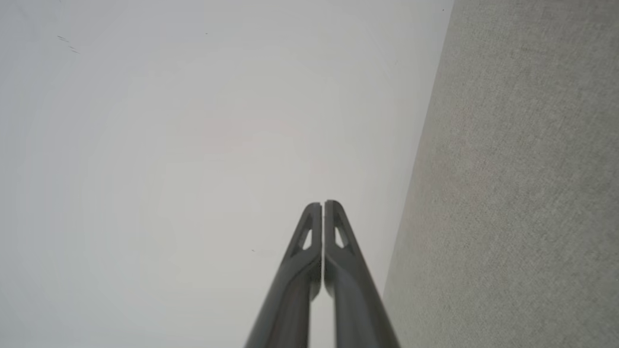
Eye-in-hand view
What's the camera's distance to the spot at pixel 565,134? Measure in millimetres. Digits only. 158
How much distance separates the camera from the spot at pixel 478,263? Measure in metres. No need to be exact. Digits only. 0.25
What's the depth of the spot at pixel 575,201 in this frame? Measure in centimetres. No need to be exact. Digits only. 15
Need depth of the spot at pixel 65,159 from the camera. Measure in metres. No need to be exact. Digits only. 0.55
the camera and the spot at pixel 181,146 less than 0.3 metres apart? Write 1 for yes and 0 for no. 0
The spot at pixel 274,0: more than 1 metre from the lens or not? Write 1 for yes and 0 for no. 0
